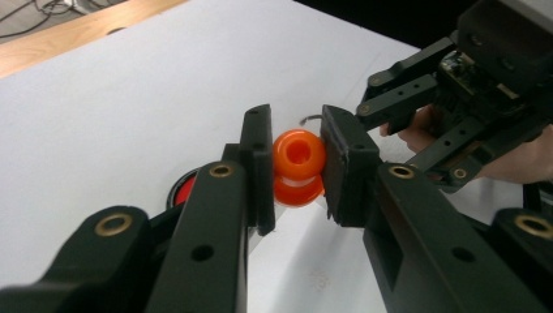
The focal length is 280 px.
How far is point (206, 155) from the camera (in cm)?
25.5
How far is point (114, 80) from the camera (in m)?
0.302
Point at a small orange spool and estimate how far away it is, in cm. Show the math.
Location: (298, 146)
Edge pixels: (299, 129), (299, 205)
Size in the image = 205 − 129 = 76 px
Real size ≈ 2.8 cm
Distance = focal length × real size / size in the image = 280 × 2.8 / 76 = 10.3 cm
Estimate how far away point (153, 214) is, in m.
0.214
